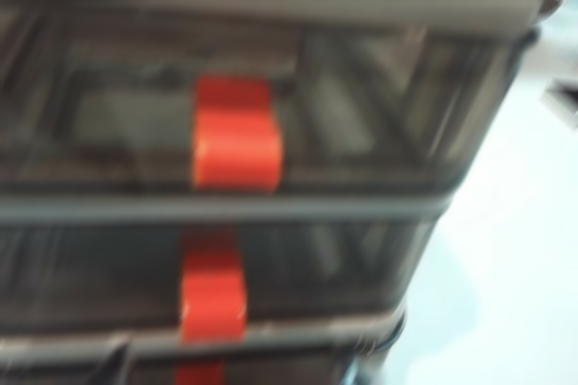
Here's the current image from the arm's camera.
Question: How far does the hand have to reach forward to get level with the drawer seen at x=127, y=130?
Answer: 1.2 inches

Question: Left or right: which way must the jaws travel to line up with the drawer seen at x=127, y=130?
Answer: Left

